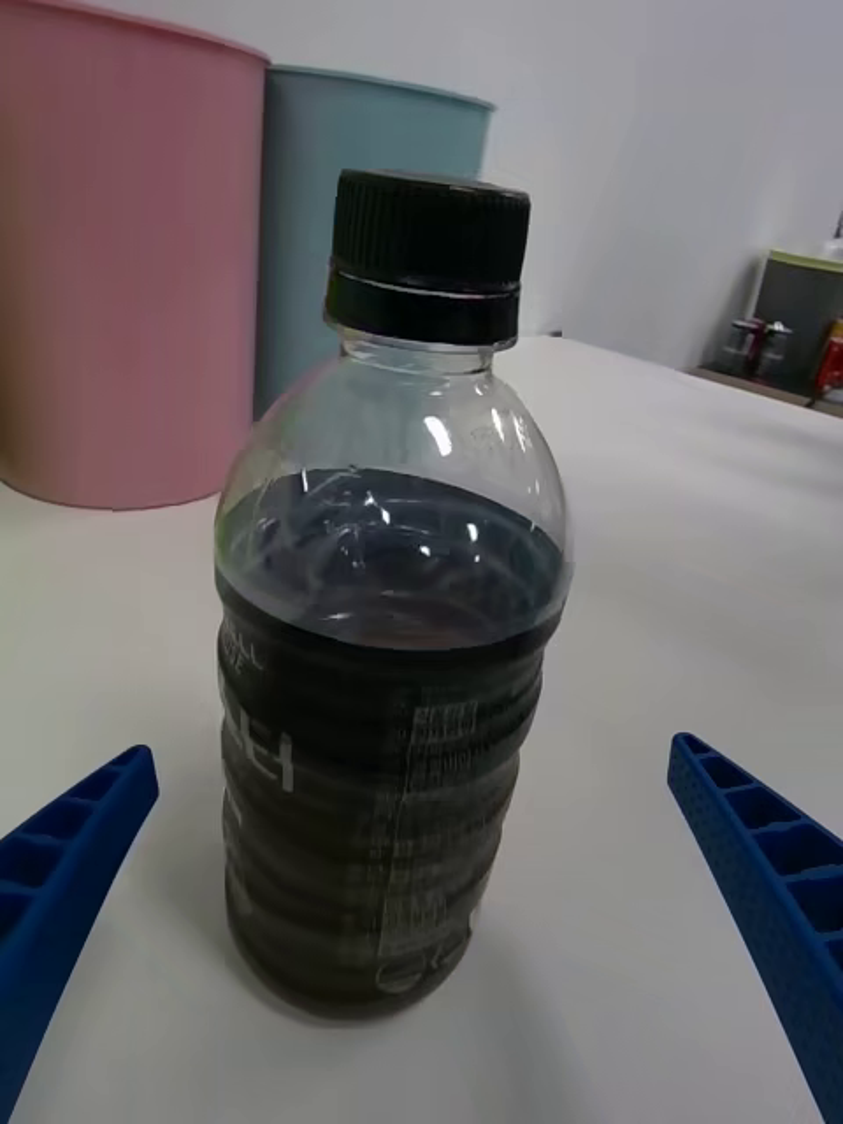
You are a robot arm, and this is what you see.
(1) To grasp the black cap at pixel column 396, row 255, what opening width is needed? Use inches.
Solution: 1.1 inches.
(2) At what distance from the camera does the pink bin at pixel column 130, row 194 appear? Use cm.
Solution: 30.3 centimeters.
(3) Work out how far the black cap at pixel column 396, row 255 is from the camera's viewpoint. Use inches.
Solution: 3.9 inches.
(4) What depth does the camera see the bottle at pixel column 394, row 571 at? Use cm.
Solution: 10.8 centimeters.
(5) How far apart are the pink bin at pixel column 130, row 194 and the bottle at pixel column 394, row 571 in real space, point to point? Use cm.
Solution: 28.4 centimeters.
